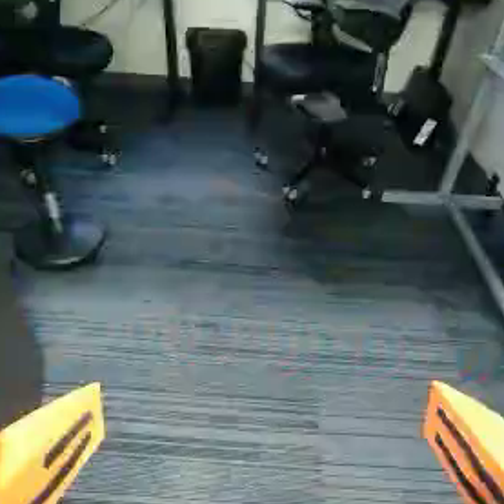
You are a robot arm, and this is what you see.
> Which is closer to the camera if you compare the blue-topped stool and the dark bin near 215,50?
the blue-topped stool
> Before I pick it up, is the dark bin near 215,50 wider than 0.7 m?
nope
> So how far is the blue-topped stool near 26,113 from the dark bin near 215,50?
approx. 1.70 m
